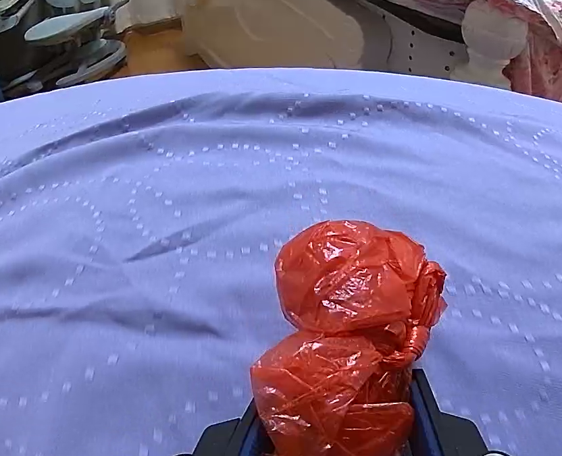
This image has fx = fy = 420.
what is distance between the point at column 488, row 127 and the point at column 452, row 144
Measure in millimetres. Straight line: 40 millimetres.
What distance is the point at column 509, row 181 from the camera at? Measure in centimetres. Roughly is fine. The depth is 21 centimetres.
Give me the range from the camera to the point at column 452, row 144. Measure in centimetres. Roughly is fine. 23 centimetres.
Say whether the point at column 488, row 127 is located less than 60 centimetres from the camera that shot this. yes
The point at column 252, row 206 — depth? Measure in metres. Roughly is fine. Its depth is about 0.20 metres.
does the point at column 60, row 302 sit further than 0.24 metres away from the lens no
